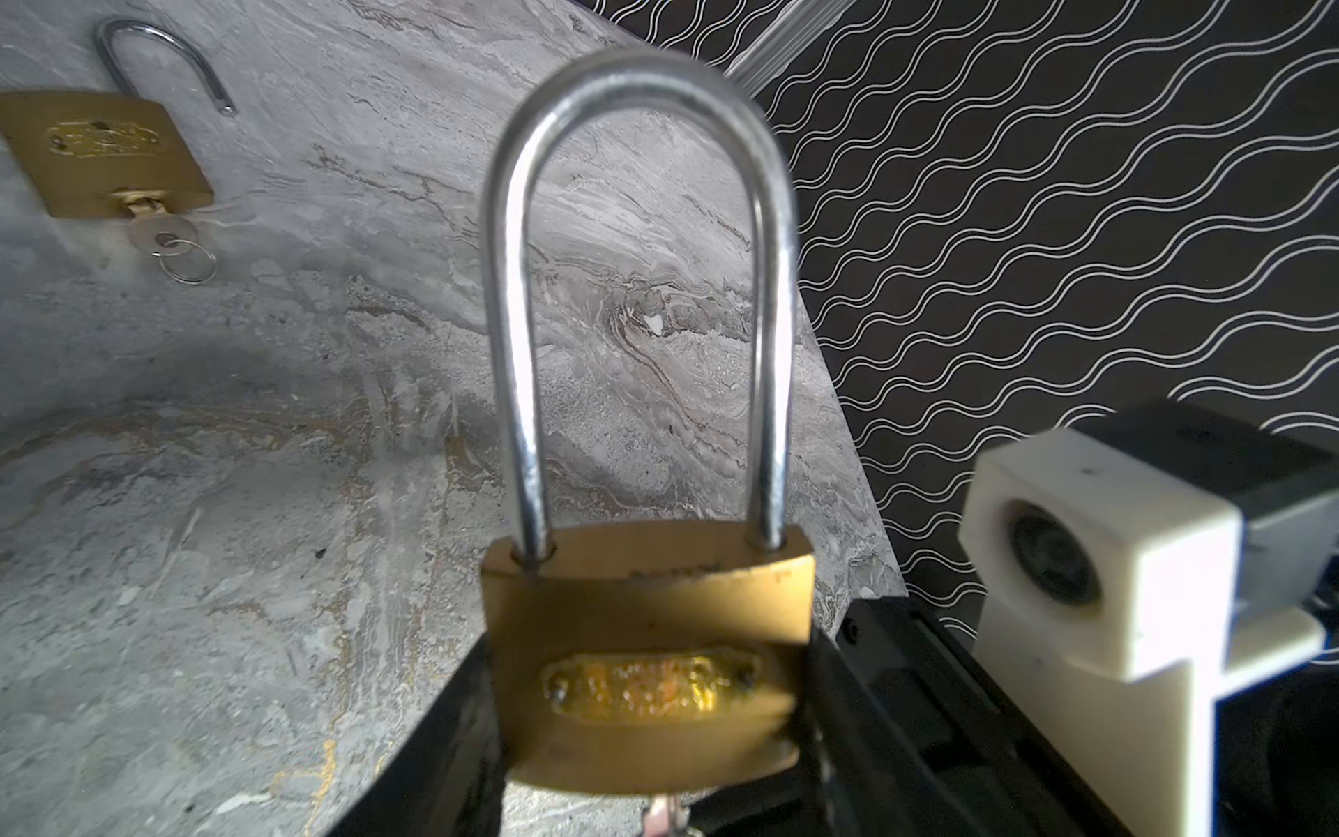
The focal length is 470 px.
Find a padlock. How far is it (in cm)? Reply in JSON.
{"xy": [616, 725], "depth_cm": 8.5}
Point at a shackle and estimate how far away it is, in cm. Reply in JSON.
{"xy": [616, 79], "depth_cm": 6.9}
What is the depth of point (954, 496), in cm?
56.5
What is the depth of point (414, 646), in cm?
21.4
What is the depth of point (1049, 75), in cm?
46.5
